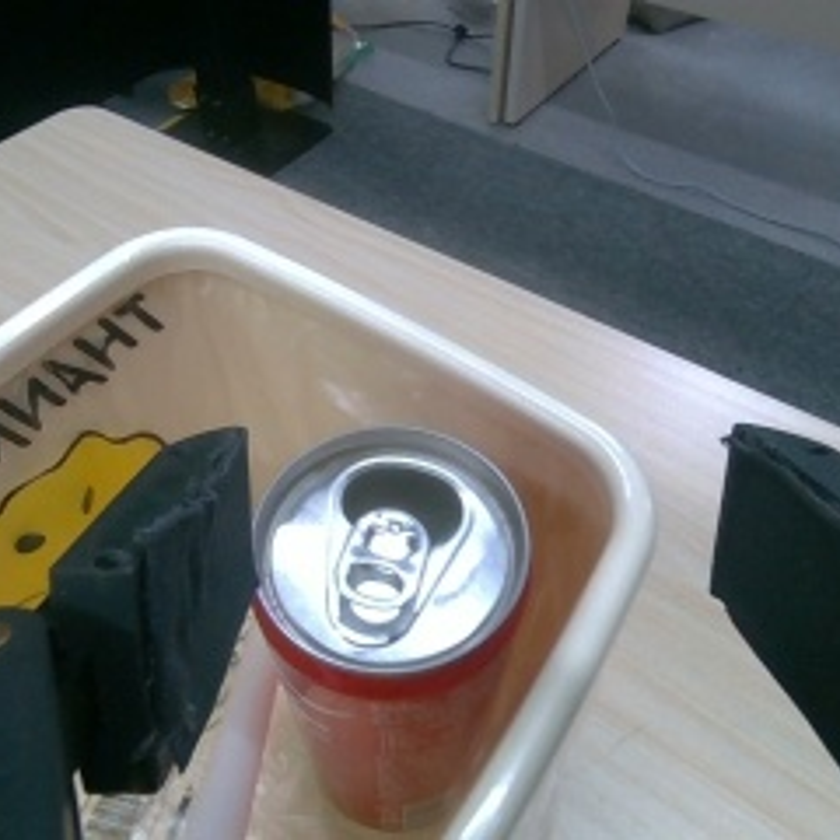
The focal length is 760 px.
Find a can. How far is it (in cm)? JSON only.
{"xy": [386, 533], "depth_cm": 15.0}
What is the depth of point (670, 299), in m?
1.328
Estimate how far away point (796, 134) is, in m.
1.653
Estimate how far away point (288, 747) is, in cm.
25.6
